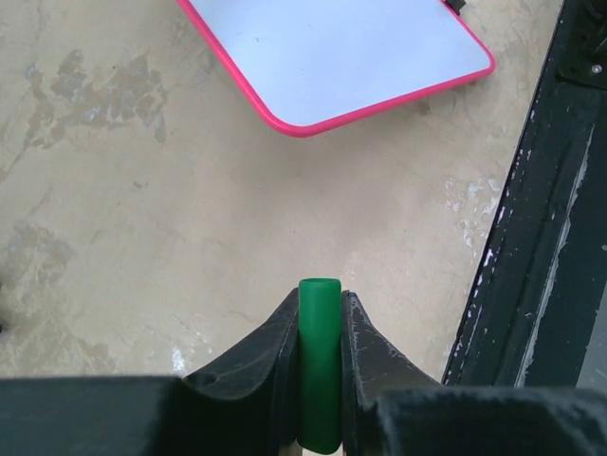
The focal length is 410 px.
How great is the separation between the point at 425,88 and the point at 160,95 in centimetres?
30.5

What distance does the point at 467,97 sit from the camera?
1.375 ft

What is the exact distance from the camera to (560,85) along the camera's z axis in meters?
0.399

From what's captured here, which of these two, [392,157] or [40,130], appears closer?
[392,157]

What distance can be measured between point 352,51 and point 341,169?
13.3 centimetres

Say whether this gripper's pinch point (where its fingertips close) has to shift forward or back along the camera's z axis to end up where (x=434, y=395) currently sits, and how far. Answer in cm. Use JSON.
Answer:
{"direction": "back", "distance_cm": 11.6}

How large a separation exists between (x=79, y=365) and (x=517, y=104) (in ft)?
1.730

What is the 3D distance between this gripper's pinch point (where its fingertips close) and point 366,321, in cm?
4.1

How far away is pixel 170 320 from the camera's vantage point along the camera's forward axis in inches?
16.89

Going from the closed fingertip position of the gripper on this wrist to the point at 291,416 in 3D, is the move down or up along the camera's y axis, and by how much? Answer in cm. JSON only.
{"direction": "down", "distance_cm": 1.7}

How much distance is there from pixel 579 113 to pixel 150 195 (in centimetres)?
46.1

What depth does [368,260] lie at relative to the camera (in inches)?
15.92

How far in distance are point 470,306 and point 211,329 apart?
25.8cm

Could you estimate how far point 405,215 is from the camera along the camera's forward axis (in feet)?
1.334

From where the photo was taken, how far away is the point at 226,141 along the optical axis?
45.8 centimetres

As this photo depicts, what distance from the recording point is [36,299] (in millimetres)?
460

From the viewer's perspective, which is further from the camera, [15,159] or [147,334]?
[15,159]

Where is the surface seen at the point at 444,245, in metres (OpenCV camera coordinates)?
(0.141, 0.018, 0.393)

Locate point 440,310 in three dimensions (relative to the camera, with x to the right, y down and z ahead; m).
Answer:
(0.133, 0.080, 0.382)

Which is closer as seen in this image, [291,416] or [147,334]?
[291,416]

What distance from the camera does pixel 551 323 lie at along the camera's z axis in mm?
353

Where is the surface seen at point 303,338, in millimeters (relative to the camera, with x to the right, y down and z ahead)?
(0, 28, 103)

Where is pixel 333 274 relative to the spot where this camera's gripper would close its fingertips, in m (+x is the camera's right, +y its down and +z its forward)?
(0.023, 0.021, 0.260)

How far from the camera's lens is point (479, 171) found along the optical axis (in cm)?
40.1

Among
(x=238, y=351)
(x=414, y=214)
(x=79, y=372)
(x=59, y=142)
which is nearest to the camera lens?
(x=238, y=351)

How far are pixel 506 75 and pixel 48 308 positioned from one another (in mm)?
546

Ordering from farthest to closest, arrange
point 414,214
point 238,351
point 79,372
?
point 79,372, point 414,214, point 238,351
